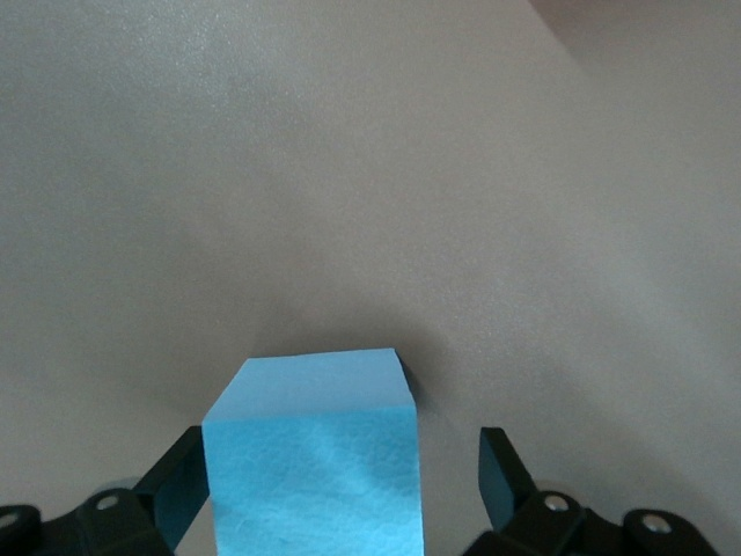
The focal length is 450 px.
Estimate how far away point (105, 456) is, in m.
0.179
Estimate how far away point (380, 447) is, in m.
0.119
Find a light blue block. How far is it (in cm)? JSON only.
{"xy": [309, 434], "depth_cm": 11.7}
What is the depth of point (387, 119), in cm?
17.0
